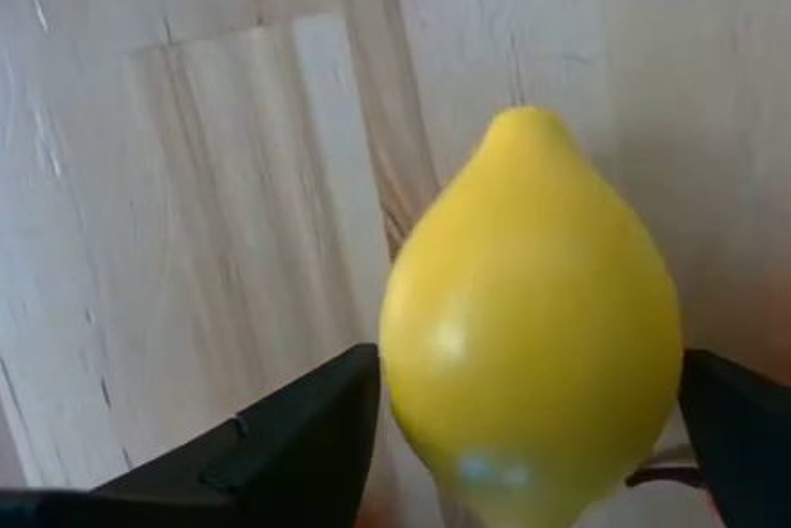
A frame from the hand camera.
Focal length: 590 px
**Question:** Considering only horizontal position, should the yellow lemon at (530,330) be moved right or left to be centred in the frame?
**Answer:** left

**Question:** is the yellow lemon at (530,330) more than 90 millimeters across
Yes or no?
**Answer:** no

